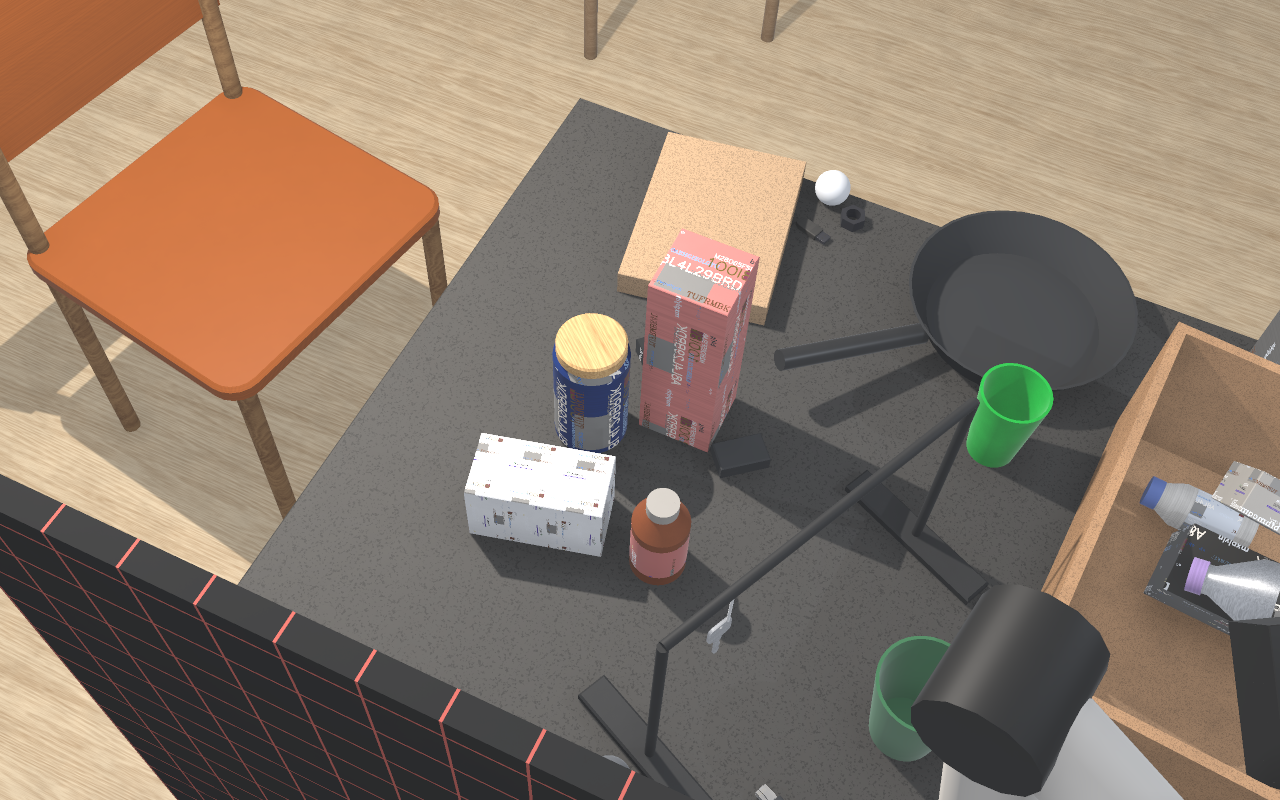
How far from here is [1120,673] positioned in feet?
3.970

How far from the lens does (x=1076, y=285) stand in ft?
4.793

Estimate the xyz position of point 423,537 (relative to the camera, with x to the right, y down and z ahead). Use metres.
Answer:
(-0.206, 0.131, 1.265)

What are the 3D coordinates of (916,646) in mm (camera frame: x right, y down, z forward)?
(234, 208, 1122)

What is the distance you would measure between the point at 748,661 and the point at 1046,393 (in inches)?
15.13

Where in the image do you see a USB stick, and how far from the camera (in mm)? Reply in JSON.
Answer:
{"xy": [812, 230], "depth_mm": 1486}

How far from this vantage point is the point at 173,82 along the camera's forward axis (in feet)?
8.802

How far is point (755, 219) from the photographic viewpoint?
1.461m

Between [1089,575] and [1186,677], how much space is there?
12.3cm

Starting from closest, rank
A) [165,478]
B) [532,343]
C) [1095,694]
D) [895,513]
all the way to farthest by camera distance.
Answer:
1. [1095,694]
2. [895,513]
3. [532,343]
4. [165,478]

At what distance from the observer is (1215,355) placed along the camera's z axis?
4.002 ft

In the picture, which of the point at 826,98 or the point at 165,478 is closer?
the point at 165,478

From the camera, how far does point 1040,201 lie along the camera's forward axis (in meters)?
2.588

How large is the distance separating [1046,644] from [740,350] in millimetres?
579

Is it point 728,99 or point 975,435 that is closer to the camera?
point 975,435

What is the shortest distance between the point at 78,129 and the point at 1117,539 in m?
2.147

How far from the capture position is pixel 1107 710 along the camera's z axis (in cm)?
101.4

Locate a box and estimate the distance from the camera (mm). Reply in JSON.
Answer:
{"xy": [540, 494], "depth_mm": 1205}

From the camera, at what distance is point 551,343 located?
139.7 centimetres
